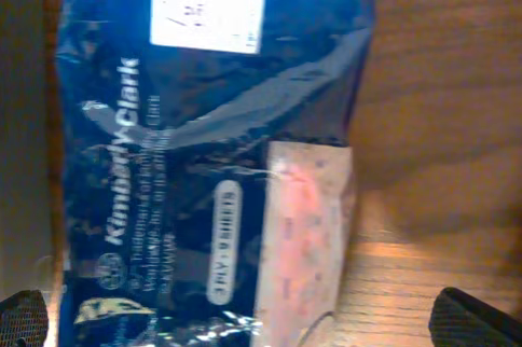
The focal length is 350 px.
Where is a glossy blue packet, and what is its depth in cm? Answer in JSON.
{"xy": [210, 82], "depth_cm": 7.2}
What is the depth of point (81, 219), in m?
0.080
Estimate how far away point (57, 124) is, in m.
0.159
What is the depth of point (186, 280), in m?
0.074
